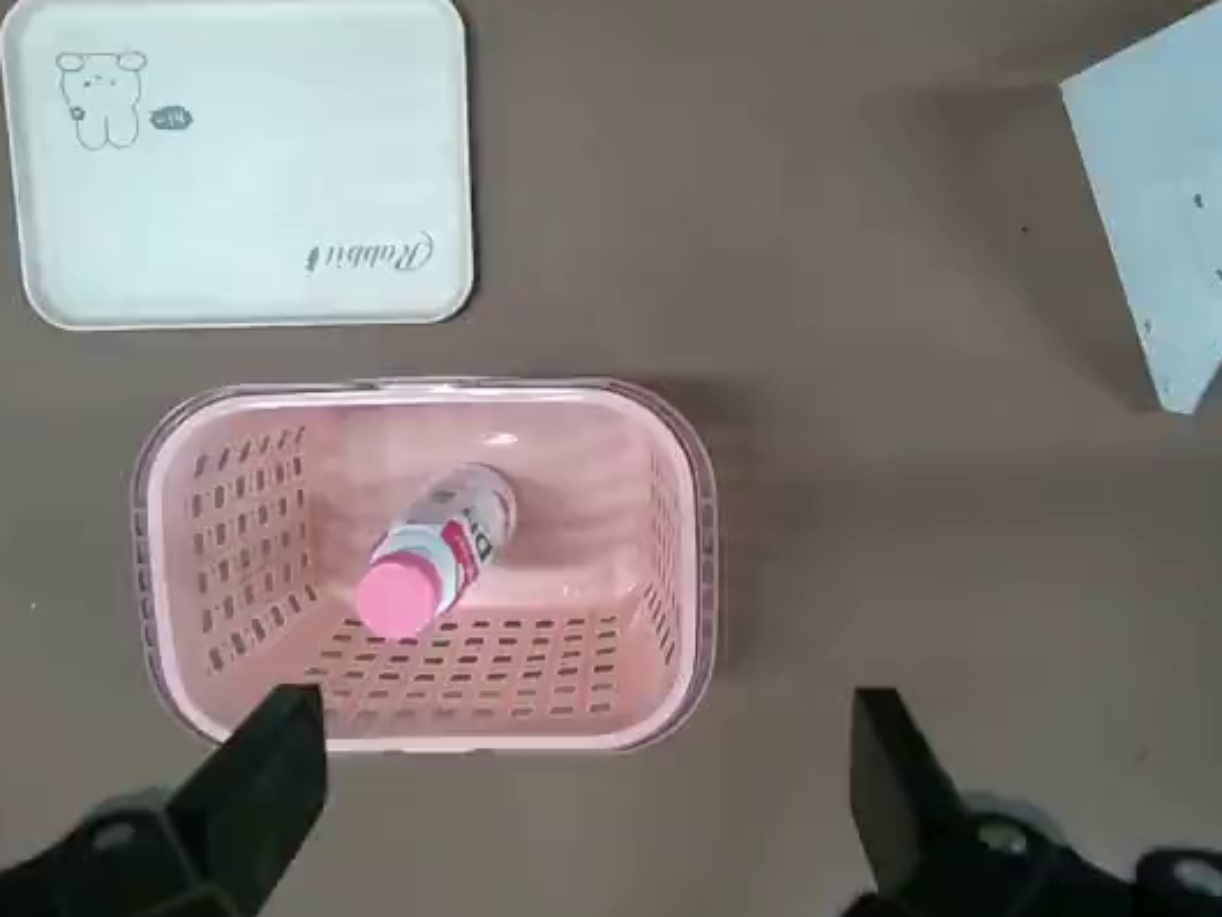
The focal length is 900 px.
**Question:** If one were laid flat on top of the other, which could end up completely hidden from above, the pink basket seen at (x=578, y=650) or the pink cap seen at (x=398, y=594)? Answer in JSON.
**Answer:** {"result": "the pink cap"}

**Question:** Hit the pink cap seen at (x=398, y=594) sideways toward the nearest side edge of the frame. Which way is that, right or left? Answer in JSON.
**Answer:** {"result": "left"}

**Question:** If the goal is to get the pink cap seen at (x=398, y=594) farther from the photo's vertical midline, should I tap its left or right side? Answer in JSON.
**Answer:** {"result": "right"}

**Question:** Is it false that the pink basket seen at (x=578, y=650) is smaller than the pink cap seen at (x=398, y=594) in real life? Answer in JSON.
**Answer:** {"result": "yes"}

